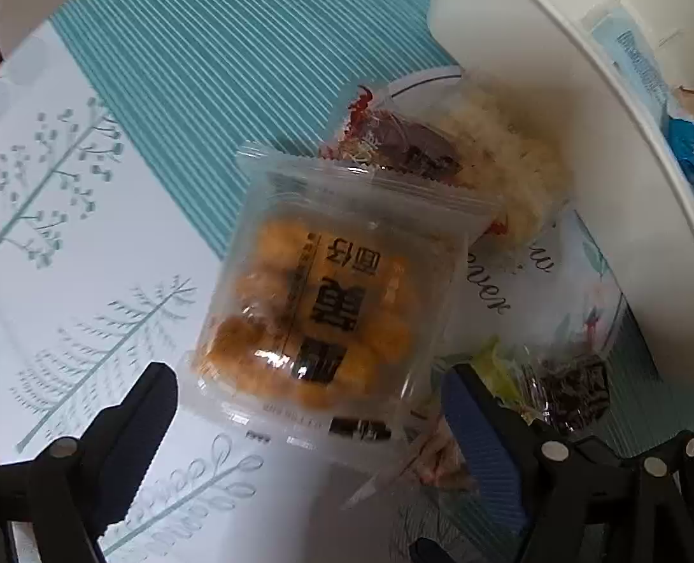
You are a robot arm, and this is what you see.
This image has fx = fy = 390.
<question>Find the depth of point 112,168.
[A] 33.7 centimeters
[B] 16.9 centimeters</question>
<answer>B</answer>
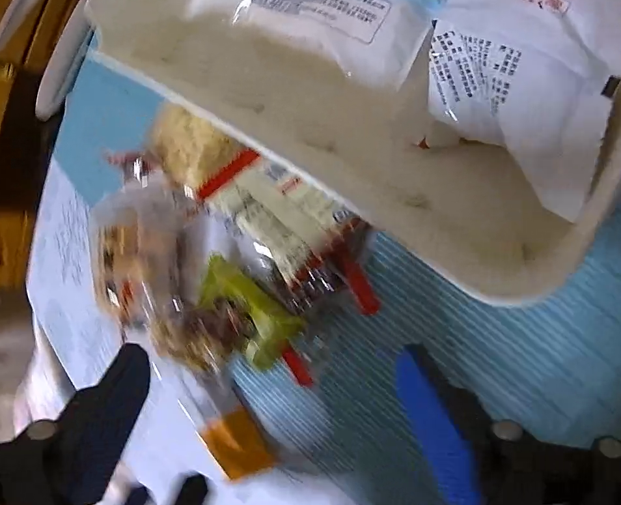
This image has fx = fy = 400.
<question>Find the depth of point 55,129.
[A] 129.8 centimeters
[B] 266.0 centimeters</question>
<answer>A</answer>
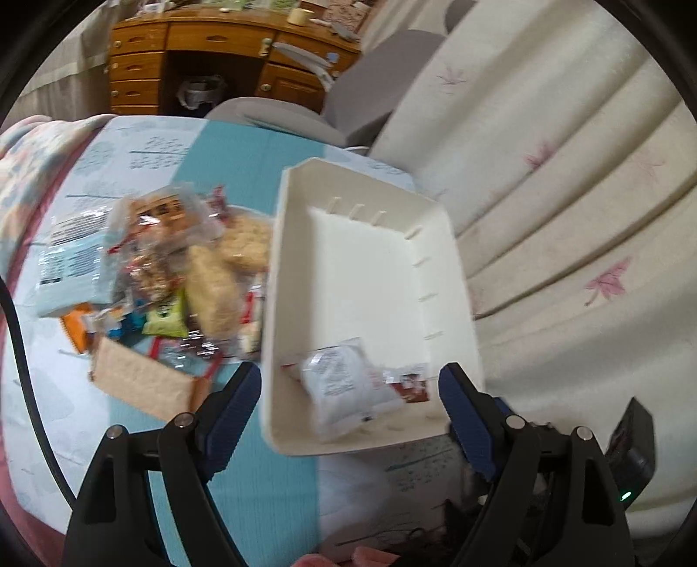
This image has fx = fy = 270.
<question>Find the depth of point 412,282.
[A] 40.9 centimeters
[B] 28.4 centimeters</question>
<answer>A</answer>
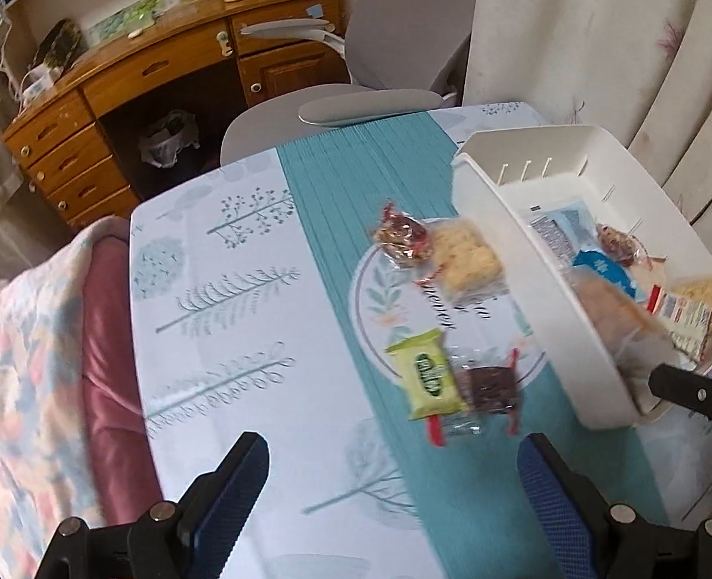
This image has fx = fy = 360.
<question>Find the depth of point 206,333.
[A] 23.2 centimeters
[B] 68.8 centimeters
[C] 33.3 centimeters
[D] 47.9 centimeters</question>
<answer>C</answer>
